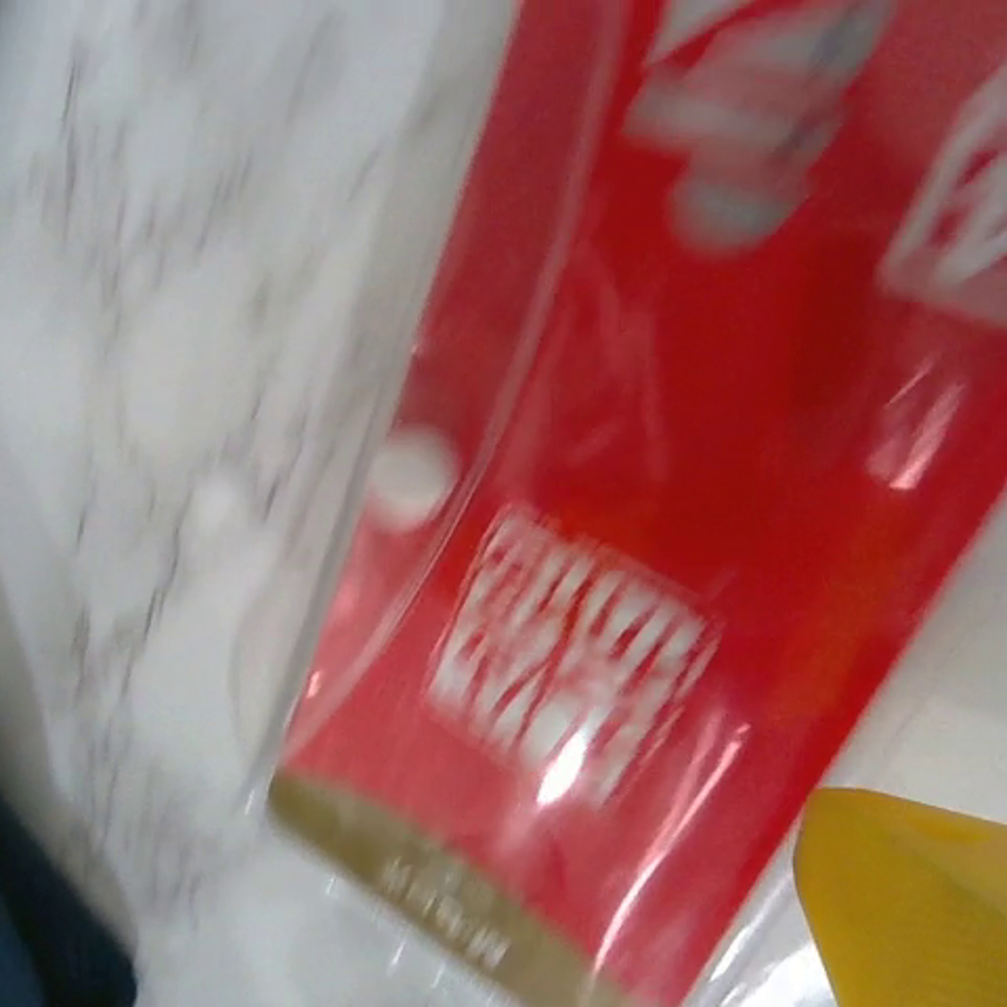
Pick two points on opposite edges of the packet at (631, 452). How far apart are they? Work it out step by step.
Physical size ≈ 7.6 cm
Opposite edges: (406, 379), (956, 559)
Apparent size = √((956 - 406)² + (559 - 379)²) = 579 px
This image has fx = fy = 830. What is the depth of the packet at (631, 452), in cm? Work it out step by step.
Depth = focal length · physical size / apparent size = 830 · 7.6 / 579 = 10.9 cm
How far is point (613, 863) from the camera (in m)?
0.126
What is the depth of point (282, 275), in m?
0.144
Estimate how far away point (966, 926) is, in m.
0.068
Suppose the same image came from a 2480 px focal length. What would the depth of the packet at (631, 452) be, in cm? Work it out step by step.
Depth = focal length · physical size / apparent size = 2480 · 7.6 / 579 = 32.6 cm
